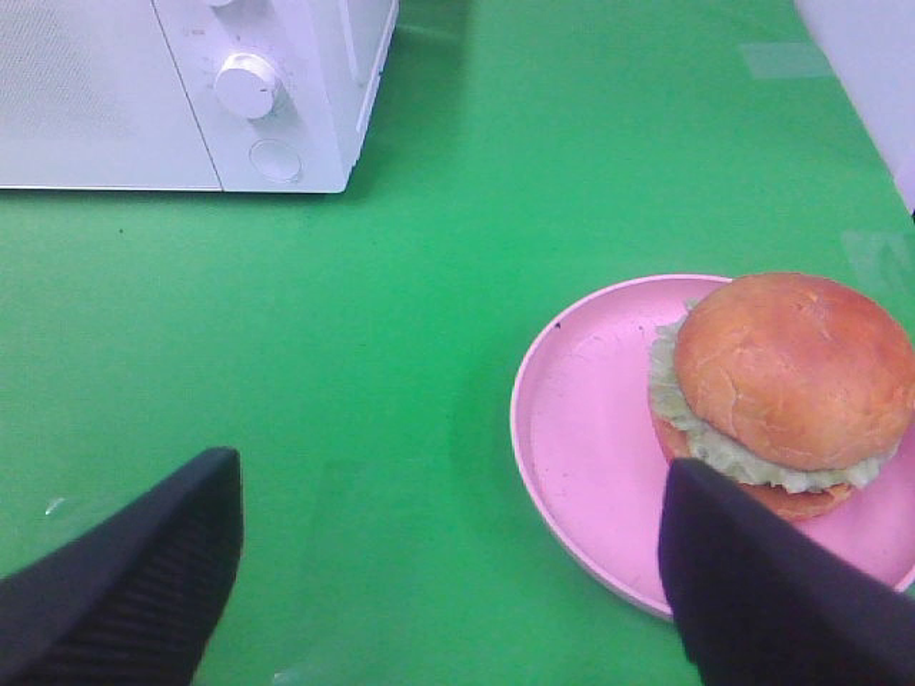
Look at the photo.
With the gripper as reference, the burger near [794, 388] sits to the right.
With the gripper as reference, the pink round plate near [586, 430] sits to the right.
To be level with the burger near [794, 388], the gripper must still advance 16.9 centimetres.
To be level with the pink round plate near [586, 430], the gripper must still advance 24.5 centimetres.
